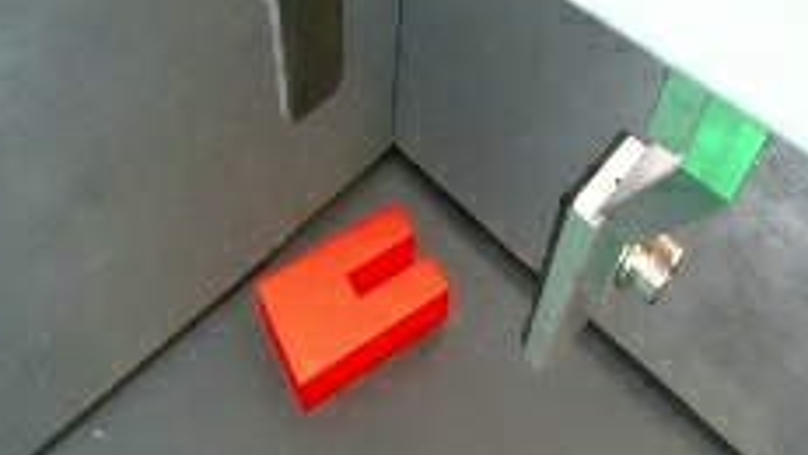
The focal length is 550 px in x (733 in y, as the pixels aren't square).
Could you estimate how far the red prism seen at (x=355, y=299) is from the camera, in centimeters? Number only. 32.5
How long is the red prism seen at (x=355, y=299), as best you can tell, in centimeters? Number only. 9.7
